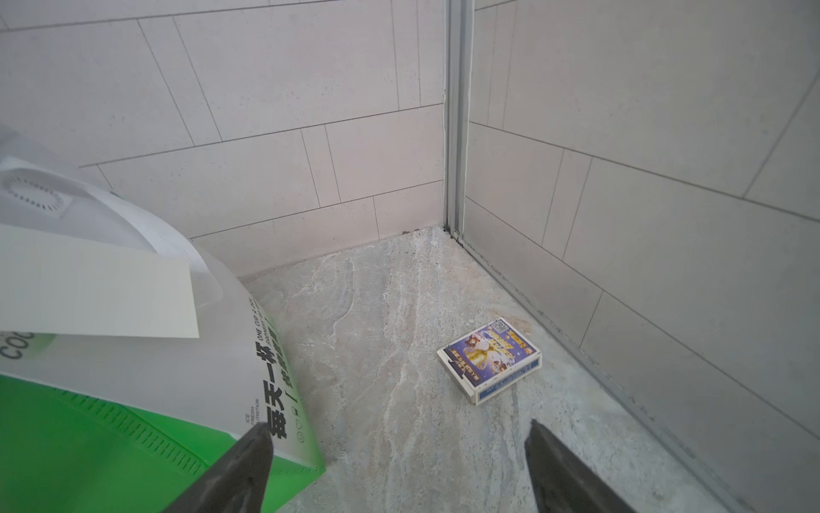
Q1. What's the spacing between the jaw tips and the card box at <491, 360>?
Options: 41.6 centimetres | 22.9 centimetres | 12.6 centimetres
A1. 22.9 centimetres

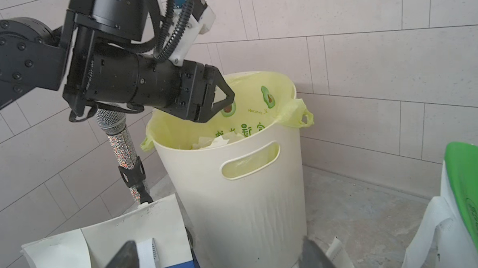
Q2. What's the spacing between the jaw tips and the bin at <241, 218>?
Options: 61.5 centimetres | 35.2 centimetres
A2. 35.2 centimetres

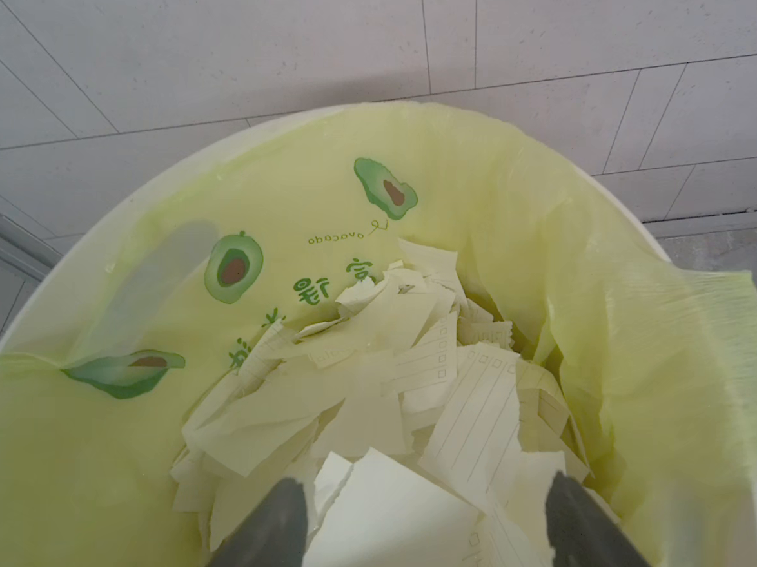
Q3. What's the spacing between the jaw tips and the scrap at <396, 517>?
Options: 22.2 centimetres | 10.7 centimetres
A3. 10.7 centimetres

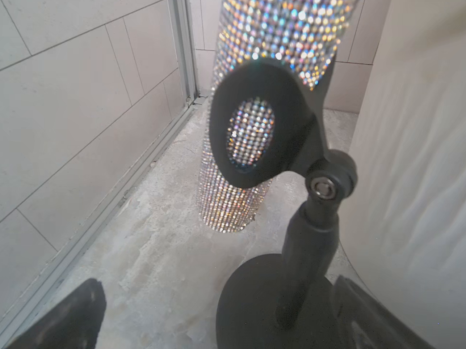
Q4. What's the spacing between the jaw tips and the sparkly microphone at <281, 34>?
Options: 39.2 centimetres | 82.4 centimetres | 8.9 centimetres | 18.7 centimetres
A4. 8.9 centimetres

